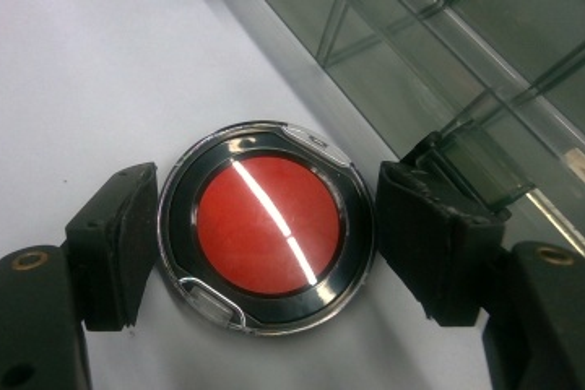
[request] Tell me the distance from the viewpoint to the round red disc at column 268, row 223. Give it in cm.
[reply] Maybe 9.1 cm.
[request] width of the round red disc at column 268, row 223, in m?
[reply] I'd estimate 0.037 m.
